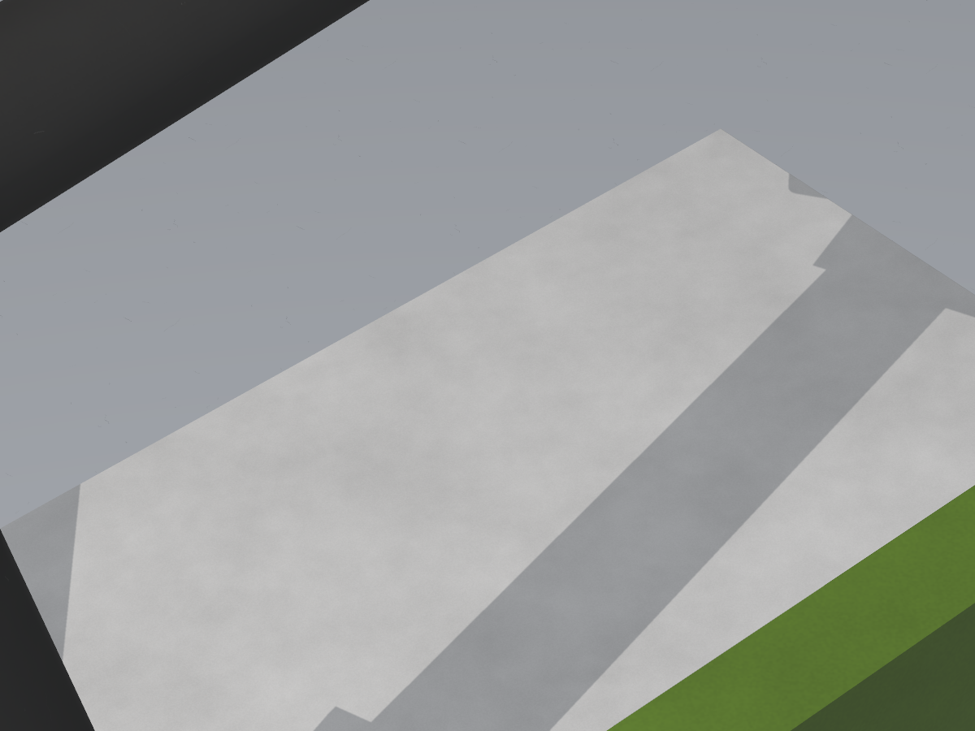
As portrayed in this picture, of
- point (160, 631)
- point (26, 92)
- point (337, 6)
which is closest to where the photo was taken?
point (26, 92)

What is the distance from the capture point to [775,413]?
1.28 metres

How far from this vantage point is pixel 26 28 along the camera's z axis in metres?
0.72

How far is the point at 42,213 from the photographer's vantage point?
9.151 ft

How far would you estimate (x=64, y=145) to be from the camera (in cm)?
71.6

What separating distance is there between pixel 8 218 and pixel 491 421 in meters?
0.60

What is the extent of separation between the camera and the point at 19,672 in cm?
79.4

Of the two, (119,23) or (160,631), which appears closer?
(119,23)

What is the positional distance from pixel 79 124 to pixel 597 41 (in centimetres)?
225.9

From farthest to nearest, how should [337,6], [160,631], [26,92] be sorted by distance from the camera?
[160,631] → [337,6] → [26,92]

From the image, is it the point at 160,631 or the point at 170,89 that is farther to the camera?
the point at 160,631

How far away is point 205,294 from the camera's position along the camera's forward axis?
8.731ft

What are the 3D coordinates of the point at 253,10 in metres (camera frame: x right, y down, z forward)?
(-0.071, -0.107, 0.762)

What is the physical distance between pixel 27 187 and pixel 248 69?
0.313 feet

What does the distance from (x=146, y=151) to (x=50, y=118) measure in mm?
2171

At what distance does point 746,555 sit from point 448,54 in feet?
5.92

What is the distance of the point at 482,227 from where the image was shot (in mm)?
2705

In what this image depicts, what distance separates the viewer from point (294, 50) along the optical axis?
2.98m

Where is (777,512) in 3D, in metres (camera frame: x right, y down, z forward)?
(0.141, 0.071, 1.230)

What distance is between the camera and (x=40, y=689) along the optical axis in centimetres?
80.6

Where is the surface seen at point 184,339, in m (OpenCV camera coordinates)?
(-0.313, -0.026, 2.609)

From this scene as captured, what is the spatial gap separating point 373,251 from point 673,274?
4.405 feet
